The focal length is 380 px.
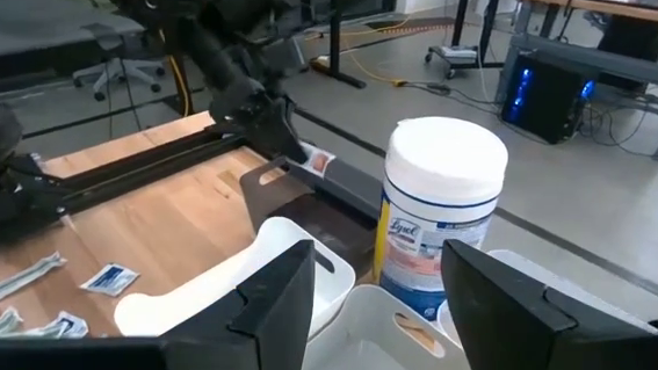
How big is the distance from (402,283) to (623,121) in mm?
3272

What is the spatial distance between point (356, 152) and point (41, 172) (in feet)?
6.379

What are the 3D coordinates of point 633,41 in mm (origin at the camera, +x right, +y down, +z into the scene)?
(1967, -932, 2309)

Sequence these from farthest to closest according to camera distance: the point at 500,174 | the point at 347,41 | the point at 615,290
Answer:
the point at 347,41 > the point at 615,290 > the point at 500,174

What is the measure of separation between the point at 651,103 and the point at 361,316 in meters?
3.174

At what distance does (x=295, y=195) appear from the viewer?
1.997 ft

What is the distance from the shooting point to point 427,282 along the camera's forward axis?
0.364 meters

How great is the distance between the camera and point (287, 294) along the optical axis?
0.074 metres

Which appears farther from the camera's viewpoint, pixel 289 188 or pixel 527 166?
pixel 527 166

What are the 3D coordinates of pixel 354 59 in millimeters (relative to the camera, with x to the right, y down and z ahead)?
(274, -1316, 3948)

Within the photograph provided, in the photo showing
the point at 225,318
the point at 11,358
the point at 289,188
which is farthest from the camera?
the point at 289,188

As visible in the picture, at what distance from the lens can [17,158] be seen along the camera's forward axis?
0.609m

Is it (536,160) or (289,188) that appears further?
(536,160)

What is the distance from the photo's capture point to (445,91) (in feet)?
10.843

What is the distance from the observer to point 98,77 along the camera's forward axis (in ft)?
10.804

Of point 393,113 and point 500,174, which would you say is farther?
point 393,113

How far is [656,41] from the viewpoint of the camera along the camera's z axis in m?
2.219

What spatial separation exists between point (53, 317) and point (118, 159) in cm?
31.7

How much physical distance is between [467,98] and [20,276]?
10.760ft

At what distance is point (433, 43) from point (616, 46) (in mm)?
2352

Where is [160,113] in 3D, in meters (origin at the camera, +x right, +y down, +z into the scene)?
(-1.249, -0.536, 2.865)

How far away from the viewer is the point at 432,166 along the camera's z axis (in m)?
0.305

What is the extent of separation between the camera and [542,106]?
2.537 m
